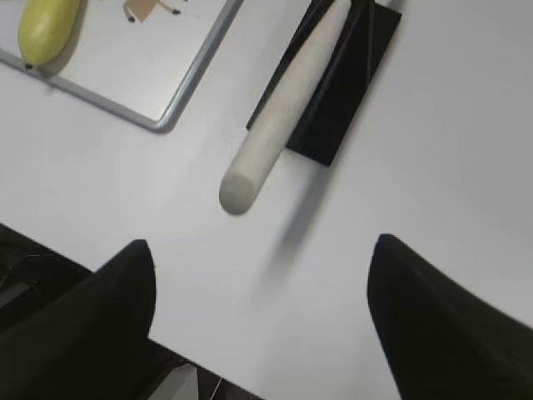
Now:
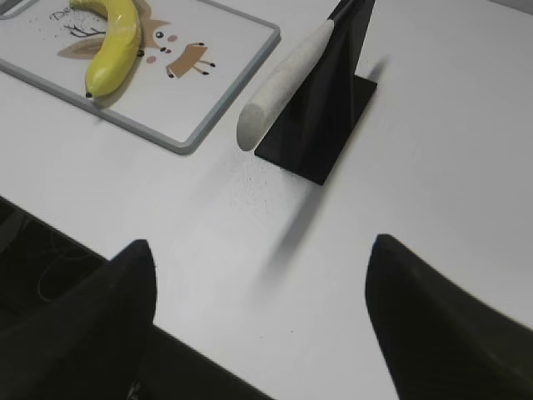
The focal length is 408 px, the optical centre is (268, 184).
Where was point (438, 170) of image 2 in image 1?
[467, 136]
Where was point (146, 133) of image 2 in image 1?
[111, 109]
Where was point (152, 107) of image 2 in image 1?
[113, 69]
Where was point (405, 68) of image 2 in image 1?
out of view
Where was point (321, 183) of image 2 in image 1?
[328, 164]
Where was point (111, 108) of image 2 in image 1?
[60, 75]
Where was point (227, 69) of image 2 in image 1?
[203, 0]
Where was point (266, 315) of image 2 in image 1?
[270, 325]
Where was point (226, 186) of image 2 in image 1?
[217, 174]
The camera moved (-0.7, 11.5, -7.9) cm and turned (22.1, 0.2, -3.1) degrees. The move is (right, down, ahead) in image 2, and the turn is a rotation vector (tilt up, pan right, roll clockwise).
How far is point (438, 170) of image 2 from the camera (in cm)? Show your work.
Same point in image 1: (467, 136)
Lens distortion: small
Corrected for the turn = (467, 136) rotated by (-22.1, -0.2, 3.1) degrees = (470, 308)
Parallax in y = 308 - 170 = 138 px
Pixels from centre = 308 - 184 = 124 px
Depth = (focal length · move down - pixels from centre · move ahead) / parallax = (408 · 11.5 - 124 · (-7.9)) / 138 = (4692 - (-979.6)) / 138 = 5671.6 / 138 = 41.1 cm
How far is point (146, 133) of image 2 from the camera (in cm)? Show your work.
Same point in image 1: (111, 109)
Lens distortion: small
Corrected for the turn = (111, 109) rotated by (-22.1, -0.2, 3.1) degrees = (109, 260)
Parallax in y = 260 - 133 = 127 px
Pixels from centre = 260 - 184 = 76 px
Depth = (focal length · move down - pixels from centre · move ahead) / parallax = (408 · 11.5 - 76 · (-7.9)) / 127 = (4692 - (-600.4)) / 127 = 5292.4 / 127 = 41.7 cm
